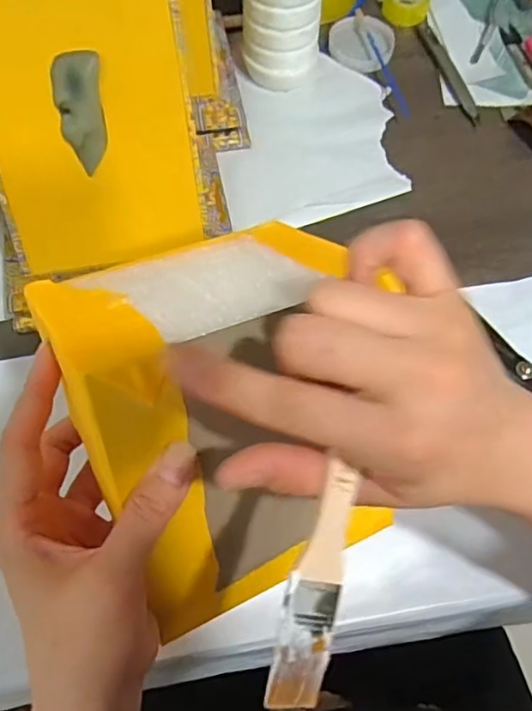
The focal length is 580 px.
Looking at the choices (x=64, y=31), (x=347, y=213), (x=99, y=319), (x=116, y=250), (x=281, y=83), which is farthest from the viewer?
(x=281, y=83)

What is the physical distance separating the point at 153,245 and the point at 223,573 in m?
0.282

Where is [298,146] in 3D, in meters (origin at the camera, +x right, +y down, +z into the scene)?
(0.033, -0.212, 0.612)

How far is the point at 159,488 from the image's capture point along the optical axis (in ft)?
0.793

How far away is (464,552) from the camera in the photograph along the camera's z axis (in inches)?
16.38

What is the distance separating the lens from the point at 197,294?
0.273 meters

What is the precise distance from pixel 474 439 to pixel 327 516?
0.062m

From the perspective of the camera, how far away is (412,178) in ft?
1.939

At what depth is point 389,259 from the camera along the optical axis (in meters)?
0.208

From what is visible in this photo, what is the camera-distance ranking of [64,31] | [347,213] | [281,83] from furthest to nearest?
1. [281,83]
2. [347,213]
3. [64,31]

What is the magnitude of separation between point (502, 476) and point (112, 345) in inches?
6.58

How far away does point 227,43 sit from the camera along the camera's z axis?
2.077ft

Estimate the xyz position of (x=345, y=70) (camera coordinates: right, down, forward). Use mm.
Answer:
(86, -307, 657)

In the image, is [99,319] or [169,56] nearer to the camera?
[99,319]

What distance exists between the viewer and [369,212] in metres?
0.581

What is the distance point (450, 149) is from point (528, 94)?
0.121m

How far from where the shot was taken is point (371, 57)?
660 millimetres

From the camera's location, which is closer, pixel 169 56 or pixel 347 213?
pixel 169 56

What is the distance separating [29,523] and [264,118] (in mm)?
501

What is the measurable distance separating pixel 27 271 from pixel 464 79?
0.509 metres

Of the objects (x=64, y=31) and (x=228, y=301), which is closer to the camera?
(x=228, y=301)

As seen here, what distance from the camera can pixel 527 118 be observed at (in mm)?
611

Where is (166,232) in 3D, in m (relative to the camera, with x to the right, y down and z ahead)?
(-0.081, -0.098, 0.479)
